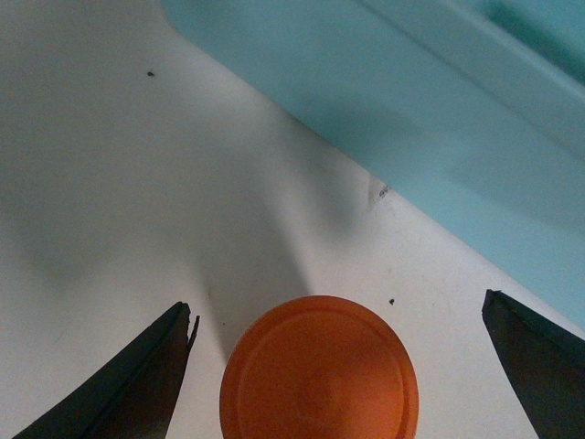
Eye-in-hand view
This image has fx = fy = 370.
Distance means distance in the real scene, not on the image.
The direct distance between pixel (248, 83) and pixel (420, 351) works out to 15.6 cm.
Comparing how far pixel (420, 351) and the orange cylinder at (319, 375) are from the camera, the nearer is the orange cylinder at (319, 375).
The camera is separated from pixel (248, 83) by 18.8 cm.
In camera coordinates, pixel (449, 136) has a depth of 12.3 cm.
